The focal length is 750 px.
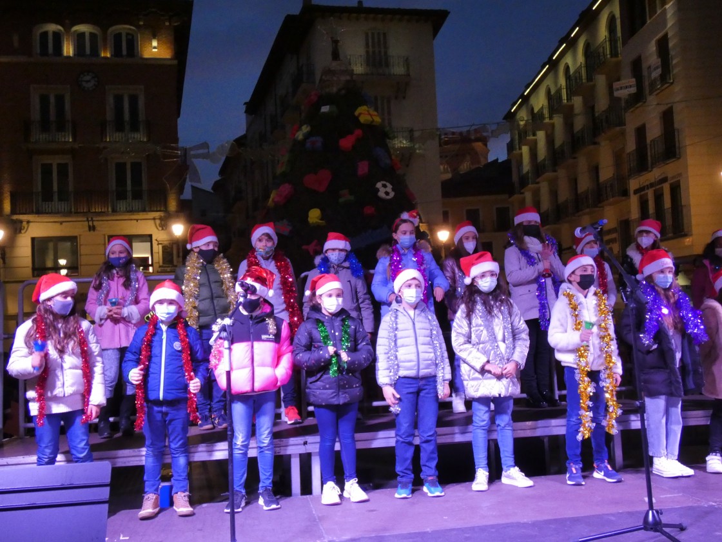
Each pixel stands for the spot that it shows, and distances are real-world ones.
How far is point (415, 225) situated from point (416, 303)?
1.58 meters

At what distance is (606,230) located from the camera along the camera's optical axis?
28734 mm

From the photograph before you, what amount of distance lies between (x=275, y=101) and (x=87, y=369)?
2559cm

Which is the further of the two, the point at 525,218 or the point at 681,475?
the point at 525,218

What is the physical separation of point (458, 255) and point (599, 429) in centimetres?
222

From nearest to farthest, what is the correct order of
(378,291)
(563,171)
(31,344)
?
(31,344) < (378,291) < (563,171)

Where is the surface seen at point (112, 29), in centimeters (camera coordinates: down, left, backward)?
(-842, 866, -2609)

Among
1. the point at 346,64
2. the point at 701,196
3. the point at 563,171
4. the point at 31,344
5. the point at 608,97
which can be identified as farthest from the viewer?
the point at 563,171

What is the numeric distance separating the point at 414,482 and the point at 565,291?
2287mm

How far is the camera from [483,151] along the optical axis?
57.8 ft

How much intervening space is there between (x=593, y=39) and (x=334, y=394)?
2627 cm

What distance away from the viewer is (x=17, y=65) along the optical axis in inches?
994

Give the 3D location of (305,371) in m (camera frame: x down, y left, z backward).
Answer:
(0.87, 0.48, -6.48)

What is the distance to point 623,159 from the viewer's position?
27.7 meters

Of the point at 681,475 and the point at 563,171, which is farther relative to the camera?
the point at 563,171

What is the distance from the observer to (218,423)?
260 inches

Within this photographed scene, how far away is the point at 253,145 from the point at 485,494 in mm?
25816

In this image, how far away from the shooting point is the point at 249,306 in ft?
18.6

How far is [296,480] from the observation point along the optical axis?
20.5ft

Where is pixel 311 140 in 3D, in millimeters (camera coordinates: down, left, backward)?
(-1740, 666, -9977)

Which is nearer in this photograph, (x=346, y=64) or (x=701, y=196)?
(x=346, y=64)

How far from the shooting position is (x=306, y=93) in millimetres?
24578

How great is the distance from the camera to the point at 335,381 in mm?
5770
